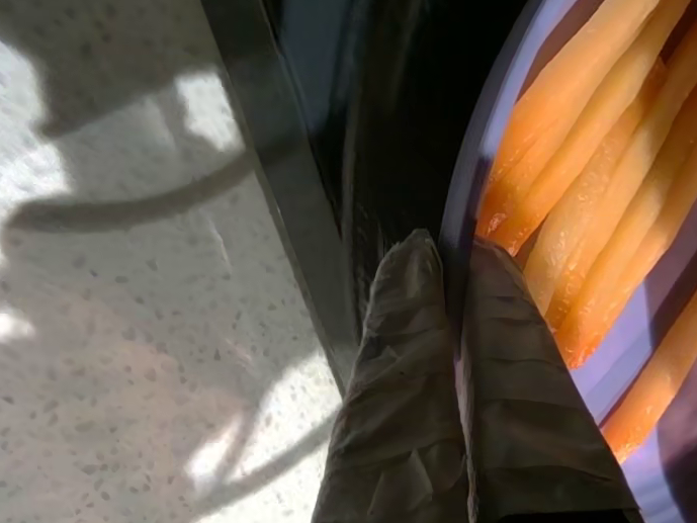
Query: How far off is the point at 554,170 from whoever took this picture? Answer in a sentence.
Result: It's roughly 15.4 cm from the lens.
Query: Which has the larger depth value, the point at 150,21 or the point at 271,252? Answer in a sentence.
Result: The point at 271,252, it's more distant.
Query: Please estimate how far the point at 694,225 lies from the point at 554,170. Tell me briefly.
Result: About 7.6 cm apart.
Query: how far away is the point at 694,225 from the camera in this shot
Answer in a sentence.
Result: I'd say 20.0 cm.
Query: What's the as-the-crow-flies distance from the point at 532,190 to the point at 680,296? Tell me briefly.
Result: Around 8.4 cm.
